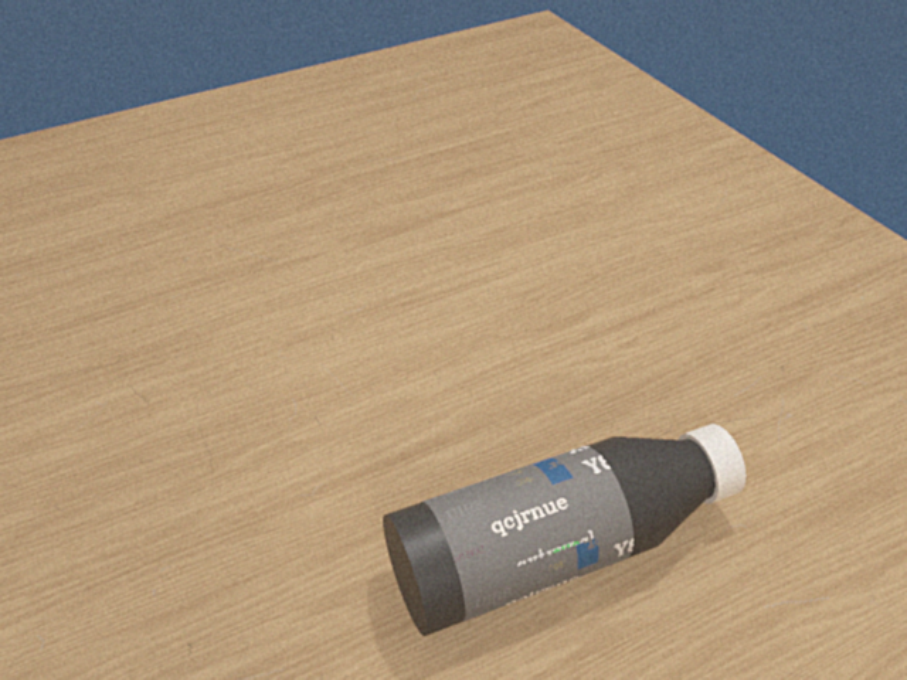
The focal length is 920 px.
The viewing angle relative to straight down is 48°.
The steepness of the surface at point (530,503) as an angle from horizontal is 12°.
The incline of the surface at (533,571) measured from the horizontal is 73°.
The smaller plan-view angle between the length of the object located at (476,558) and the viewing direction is 68°.
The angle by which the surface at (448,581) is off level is 52°.
